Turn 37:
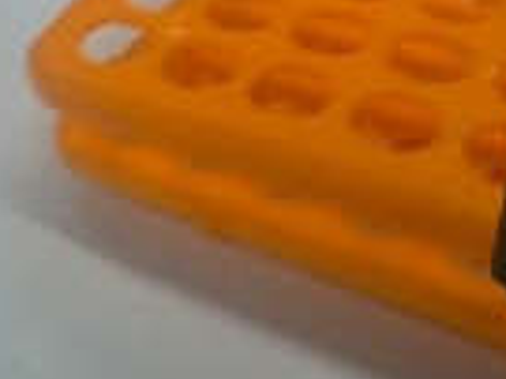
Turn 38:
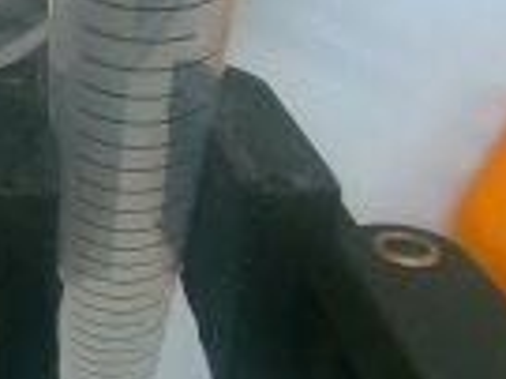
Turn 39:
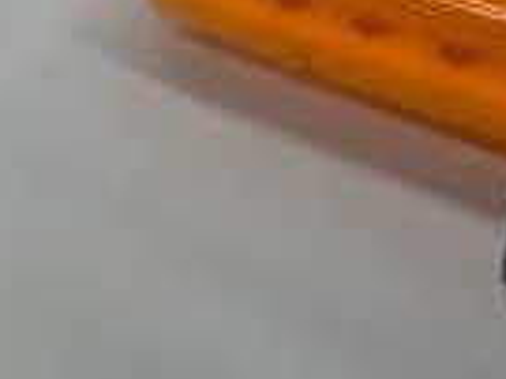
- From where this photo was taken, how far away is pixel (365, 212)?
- About 21 centimetres.
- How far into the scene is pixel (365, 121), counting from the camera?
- About 22 centimetres.
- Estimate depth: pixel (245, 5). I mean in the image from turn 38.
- About 33 centimetres.
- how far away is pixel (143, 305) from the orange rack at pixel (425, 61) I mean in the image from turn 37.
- About 9 centimetres.
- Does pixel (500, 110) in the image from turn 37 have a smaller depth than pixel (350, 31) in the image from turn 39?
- Yes.
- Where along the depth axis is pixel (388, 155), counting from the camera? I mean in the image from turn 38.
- About 28 centimetres.
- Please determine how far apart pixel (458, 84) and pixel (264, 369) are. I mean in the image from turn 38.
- About 23 centimetres.
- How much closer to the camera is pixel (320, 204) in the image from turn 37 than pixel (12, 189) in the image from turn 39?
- 3 centimetres.
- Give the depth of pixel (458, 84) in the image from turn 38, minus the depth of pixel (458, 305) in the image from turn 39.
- 11 centimetres.
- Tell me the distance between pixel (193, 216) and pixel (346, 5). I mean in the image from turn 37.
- About 6 centimetres.
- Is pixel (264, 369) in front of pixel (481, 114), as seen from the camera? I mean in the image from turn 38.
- Yes.
